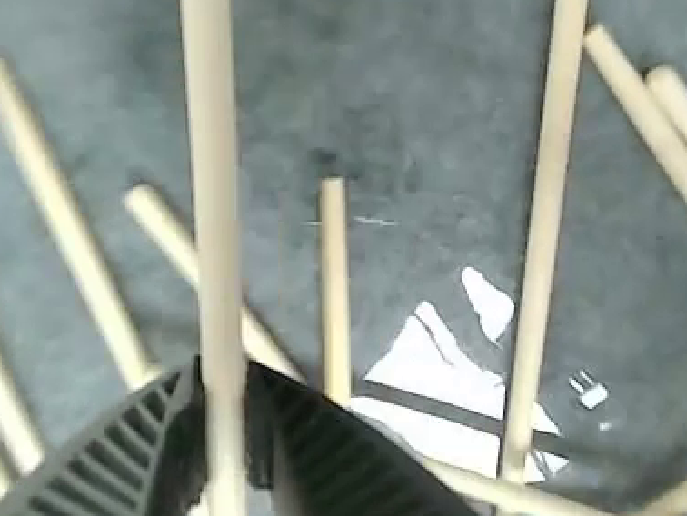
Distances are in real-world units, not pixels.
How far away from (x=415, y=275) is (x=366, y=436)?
0.230 feet

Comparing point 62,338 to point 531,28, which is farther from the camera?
point 62,338

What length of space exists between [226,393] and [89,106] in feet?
0.239

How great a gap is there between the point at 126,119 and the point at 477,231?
7.6 cm

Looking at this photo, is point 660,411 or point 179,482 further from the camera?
point 660,411

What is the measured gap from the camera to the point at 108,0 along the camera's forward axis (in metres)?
0.156

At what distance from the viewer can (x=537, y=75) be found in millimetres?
163

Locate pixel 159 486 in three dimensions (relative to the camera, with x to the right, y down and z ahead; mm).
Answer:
(-23, 28, 99)

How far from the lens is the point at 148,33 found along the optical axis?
0.519ft

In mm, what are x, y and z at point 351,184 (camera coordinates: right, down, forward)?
(2, -15, 170)

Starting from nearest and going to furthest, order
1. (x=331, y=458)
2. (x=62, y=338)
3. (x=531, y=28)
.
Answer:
(x=331, y=458) < (x=531, y=28) < (x=62, y=338)

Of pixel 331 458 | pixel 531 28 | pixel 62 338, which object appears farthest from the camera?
pixel 62 338

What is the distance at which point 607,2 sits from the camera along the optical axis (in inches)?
6.24

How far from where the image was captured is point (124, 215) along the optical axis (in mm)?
172

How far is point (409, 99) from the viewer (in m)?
0.164

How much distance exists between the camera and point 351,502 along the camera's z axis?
0.098 meters

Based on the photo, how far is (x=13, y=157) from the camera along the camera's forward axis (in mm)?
167

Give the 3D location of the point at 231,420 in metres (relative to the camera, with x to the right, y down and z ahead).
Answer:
(-0.017, 0.025, 0.125)

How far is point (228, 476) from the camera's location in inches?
5.01

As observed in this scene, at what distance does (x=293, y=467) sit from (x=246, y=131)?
81 millimetres

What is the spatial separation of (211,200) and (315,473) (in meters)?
0.041

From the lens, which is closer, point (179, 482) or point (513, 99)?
point (179, 482)
